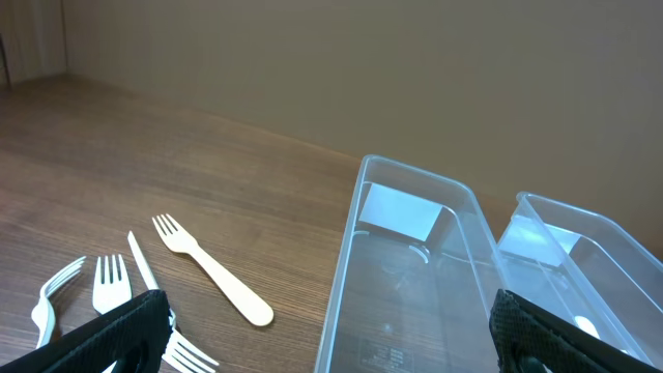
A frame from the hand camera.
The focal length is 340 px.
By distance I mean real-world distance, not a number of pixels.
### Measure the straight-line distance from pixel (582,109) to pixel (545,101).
The 3D distance between pixel (582,109) and pixel (545,101) comes to 0.06 m.

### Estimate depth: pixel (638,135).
The distance from the camera to pixel (638,135) comes out to 0.56 m.

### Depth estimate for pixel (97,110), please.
The estimated depth of pixel (97,110) from the camera is 0.53 m.

